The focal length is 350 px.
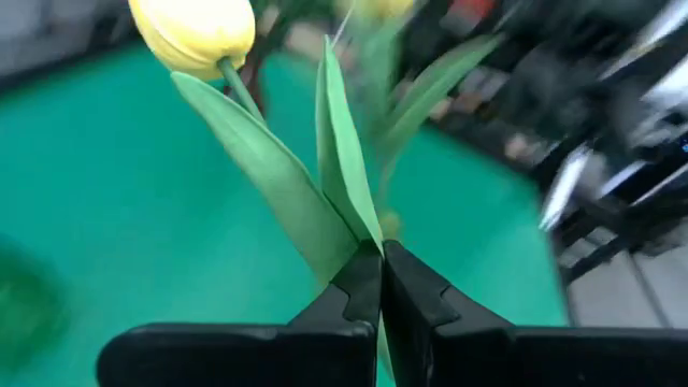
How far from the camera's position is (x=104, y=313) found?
26.4cm

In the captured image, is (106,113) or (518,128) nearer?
(518,128)

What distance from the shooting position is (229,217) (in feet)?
1.213

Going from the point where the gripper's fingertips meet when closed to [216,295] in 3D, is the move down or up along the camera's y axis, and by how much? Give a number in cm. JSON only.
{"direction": "down", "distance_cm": 6.8}

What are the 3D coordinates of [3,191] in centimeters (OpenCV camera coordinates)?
(-29.8, -0.4, 29.9)

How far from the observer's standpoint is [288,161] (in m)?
0.107

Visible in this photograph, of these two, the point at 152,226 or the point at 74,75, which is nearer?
the point at 152,226

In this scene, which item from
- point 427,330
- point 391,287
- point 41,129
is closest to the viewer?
point 427,330

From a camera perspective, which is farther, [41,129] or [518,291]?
[518,291]

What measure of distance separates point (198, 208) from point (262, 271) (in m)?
0.098

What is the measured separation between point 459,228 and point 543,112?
0.270 m

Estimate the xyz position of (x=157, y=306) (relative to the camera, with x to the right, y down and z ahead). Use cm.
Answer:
(-15.5, 9.0, 28.2)

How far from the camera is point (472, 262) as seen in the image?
0.468m

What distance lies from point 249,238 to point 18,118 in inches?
10.52

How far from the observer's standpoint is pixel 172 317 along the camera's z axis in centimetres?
28.0

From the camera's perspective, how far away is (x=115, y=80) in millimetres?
447

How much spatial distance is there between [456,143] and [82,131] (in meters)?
0.594

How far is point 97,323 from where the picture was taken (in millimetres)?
258

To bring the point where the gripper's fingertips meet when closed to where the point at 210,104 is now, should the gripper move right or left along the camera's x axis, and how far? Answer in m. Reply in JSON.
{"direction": "left", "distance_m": 0.053}

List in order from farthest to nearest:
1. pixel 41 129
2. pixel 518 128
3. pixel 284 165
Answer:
1. pixel 41 129
2. pixel 518 128
3. pixel 284 165

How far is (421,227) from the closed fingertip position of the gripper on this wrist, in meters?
0.381

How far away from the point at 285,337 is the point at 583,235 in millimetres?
906

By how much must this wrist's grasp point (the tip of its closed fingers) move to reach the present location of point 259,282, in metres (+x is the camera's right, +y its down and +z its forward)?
(-0.094, 0.062, 0.221)

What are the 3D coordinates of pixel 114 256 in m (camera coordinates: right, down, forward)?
(-0.200, 0.051, 0.296)

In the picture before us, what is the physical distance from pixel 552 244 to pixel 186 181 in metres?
0.555

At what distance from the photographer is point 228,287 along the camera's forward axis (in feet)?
1.035

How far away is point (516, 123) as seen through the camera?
0.281 m
